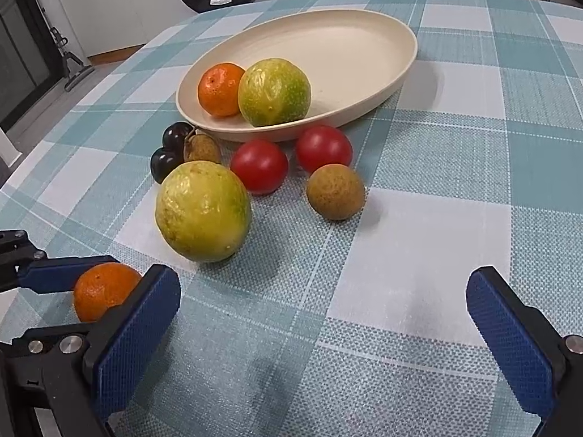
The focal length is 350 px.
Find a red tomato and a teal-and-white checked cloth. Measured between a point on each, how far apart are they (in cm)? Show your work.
Red tomato: pixel (261, 164), depth ≈ 19.5 cm
Teal-and-white checked cloth: pixel (324, 374), depth ≈ 13.0 cm
Difference across the image ≈ 9.7 cm
Depth difference = 19.5 - 13.0 = 6.5 cm
Straight-line distance = sqrt(difference across the image^2 + depth difference^2) = sqrt(9.7^2 + 6.5^2) = 11.7 cm
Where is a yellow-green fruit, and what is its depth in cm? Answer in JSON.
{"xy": [201, 203], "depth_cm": 15.1}
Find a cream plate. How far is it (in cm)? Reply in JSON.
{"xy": [356, 57], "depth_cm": 30.7}
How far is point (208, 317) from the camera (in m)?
0.159
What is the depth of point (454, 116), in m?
0.232
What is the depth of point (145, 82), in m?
0.397
